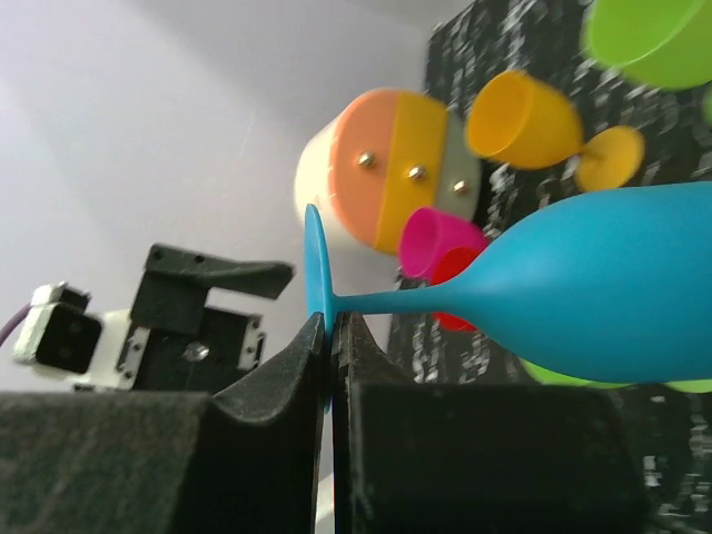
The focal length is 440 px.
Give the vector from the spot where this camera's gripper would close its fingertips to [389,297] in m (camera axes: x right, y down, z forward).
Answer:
(0.020, -0.007, 0.008)

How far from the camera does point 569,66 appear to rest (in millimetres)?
557

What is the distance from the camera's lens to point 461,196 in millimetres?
632

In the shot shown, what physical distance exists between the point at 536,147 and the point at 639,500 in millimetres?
424

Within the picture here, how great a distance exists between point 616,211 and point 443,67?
0.79 meters

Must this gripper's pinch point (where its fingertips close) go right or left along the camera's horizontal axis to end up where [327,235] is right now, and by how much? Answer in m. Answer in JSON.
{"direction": "left", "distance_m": 0.035}

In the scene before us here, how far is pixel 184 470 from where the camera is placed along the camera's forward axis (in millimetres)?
32

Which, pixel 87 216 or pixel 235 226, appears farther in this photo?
pixel 235 226

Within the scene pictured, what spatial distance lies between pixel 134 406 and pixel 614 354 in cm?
15.3

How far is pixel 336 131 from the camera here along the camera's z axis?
56.3cm

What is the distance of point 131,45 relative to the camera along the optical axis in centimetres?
69.7

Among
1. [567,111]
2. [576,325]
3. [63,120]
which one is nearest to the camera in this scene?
[576,325]

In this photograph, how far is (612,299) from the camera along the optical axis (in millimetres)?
140

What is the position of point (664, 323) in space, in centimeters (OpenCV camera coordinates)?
(9.5, 1.6, 13.3)

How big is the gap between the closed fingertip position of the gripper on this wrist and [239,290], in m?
0.20

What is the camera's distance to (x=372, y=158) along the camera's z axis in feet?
1.85

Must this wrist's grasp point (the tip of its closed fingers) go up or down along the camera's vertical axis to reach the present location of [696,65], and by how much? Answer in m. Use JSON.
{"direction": "up", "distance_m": 0.159}

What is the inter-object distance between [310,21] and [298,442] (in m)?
0.91

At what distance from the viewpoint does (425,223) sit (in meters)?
0.53

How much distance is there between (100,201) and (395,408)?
0.77 m

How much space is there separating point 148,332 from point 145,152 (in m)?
0.50

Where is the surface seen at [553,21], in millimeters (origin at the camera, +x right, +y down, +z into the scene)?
(270, -342, 594)

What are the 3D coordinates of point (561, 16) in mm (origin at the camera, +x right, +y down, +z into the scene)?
(276, -344, 583)

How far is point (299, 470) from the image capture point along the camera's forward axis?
75 millimetres

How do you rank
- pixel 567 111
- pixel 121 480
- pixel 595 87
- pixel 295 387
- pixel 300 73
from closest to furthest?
pixel 121 480 → pixel 295 387 → pixel 567 111 → pixel 595 87 → pixel 300 73

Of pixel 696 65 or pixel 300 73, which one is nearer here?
pixel 696 65
